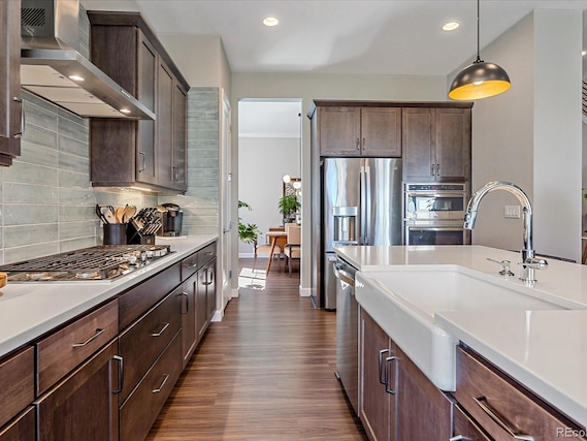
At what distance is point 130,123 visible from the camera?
8.26 feet

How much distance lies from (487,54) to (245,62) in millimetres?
2742

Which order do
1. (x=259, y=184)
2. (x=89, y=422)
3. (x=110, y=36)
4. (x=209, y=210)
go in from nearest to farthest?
(x=89, y=422) → (x=110, y=36) → (x=209, y=210) → (x=259, y=184)

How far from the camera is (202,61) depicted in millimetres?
3782

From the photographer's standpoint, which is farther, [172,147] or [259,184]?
[259,184]

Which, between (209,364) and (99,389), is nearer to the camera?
(99,389)

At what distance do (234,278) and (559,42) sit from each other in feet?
13.8

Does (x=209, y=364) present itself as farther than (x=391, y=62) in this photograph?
No

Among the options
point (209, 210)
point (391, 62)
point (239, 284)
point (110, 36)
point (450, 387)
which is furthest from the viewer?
point (239, 284)

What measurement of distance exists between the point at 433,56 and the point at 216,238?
129 inches

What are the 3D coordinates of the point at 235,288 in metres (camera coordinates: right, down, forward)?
(-0.75, 0.89, 4.74)

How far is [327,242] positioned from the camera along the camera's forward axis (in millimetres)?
4235

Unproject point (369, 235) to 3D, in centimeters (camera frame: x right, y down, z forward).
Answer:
(89, 18, 422)

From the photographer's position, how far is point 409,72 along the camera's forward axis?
4768 mm

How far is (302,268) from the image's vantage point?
481cm

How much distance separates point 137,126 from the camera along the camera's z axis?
253 cm

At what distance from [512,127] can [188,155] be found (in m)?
3.24

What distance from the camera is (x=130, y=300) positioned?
144 cm

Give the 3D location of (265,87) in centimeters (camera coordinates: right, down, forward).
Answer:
(-37, -174, 476)

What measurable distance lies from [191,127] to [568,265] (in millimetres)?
3347

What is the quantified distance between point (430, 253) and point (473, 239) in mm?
2425

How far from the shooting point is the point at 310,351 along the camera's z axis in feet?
9.75

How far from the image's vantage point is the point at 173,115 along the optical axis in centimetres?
329
